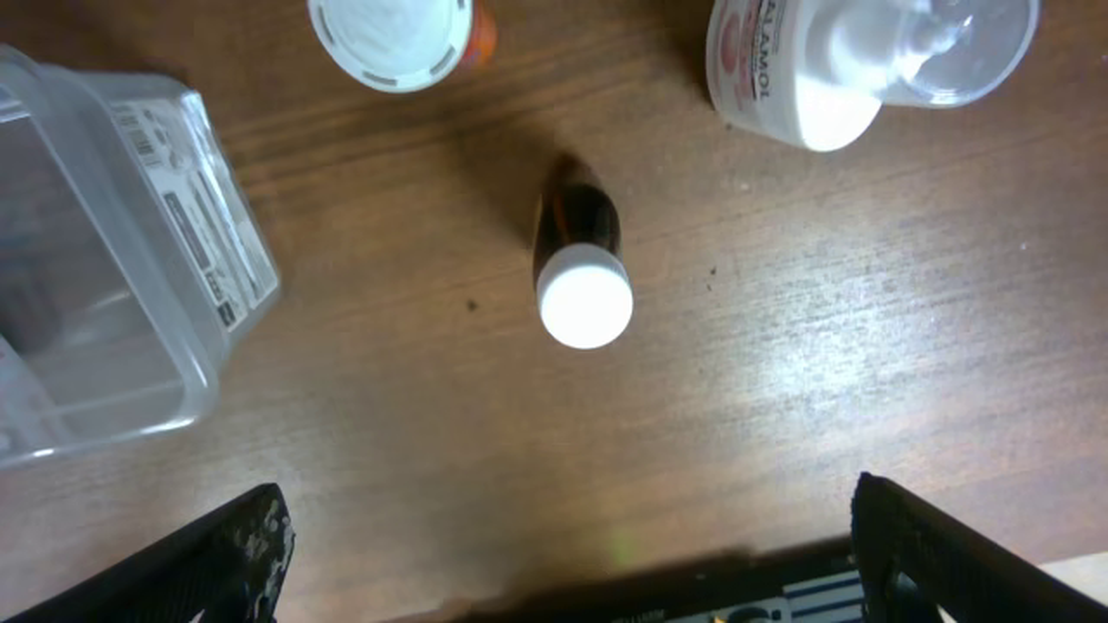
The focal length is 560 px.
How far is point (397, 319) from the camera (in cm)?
29.7
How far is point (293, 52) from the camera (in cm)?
24.4
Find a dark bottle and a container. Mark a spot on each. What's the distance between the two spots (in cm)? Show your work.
Dark bottle: at (582, 284), depth ≈ 16.9 cm
Container: at (141, 284), depth ≈ 18.3 cm
Difference in the image plane ≈ 14.4 cm
Depth difference = 18.3 - 16.9 = 1.4 cm
Distance = sqrt(difference in the image plane^2 + depth difference^2) = sqrt(14.4^2 + 1.4^2) = 14.5 cm
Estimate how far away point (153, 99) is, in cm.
21.4
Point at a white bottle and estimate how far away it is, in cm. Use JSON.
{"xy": [814, 59], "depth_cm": 15.5}
